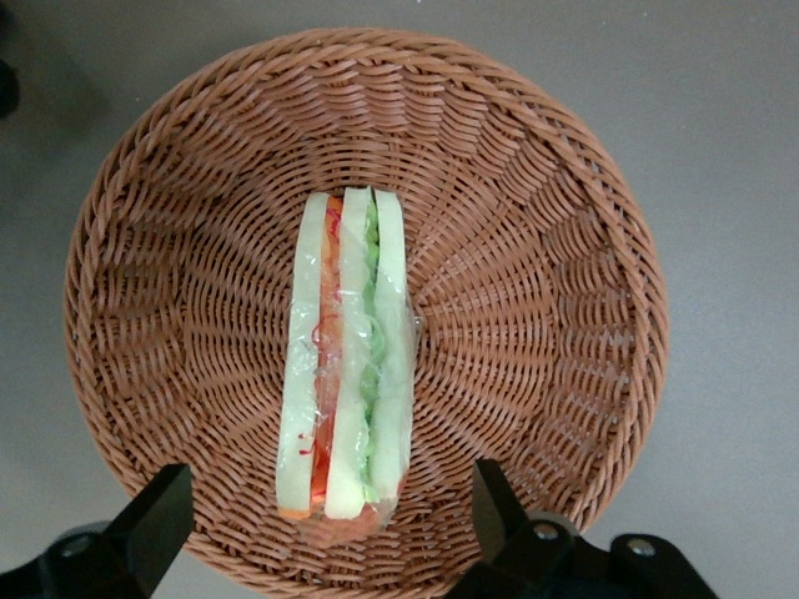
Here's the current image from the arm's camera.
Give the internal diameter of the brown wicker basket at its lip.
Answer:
26.9 cm
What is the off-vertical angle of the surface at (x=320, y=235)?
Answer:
43°
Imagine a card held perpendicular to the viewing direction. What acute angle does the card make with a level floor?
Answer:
11°
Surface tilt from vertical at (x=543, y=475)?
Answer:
24°
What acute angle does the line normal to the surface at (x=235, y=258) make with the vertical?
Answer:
2°
